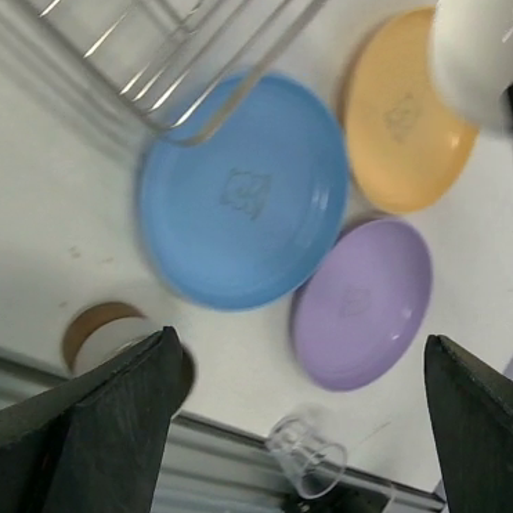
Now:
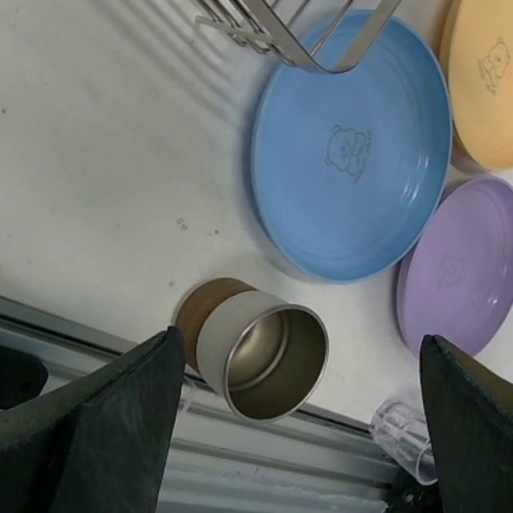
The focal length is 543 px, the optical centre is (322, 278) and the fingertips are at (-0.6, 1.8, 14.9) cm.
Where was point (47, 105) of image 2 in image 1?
out of view
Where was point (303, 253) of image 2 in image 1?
[196, 282]
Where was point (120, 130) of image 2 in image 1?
[15, 170]
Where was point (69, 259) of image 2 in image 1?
out of view
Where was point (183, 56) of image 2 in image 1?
[78, 106]
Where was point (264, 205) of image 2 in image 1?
[157, 239]
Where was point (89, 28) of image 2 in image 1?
out of view
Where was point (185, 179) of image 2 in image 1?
[79, 213]
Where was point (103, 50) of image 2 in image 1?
out of view
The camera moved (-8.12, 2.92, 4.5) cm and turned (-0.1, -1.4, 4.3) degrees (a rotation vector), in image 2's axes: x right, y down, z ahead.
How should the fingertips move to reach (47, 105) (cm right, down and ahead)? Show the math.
Match in image 1: out of view, so can't triangulate
Estimated depth ≈ 28.7 cm
Right of the camera ≈ -14.7 cm
Down from the camera ≈ -9.2 cm
Offset = (right, down, depth) − fingertips = (-14.7, -9.2, 28.7) − (-0.6, 1.8, 14.9) = (-14.1, -11.0, 13.8) cm
Is that point where the fingertips would close? no
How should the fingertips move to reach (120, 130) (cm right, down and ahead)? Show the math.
Match in image 1: (15, 170)
Lens distortion: small
Corrected for the turn = (15, 170) rotated by (0.1, 1.4, -4.3) degrees = (25, 193)
Parallax in x = 25 − 120 = -95 px
Pixels from centre = 25 − 322 = -297 px
Depth = (focal length × move right − pixels from centre × move ahead) / parallax = (543 × (-8.12) − (-297) × 4.5) / (-95) = (-4409.16 − (-1336.5)) / (-95) = -3072.66 / (-95) = 32.3 cm
Right of the camera = (x − centre x) × depth / focal length = (120 − 322) × 32.3 / 543 = -12.0 cm
Down from the camera = (y − centre y) × depth / focal length = (130 − 278) × 32.3 / 543 = -8.8 cm
Offset = (right, down, depth) − fingertips = (-12.0, -8.8, 32.3) − (-0.6, 1.8, 14.9) = (-11.4, -10.6, 17.4) cm
Is that point where the fingertips would close? no
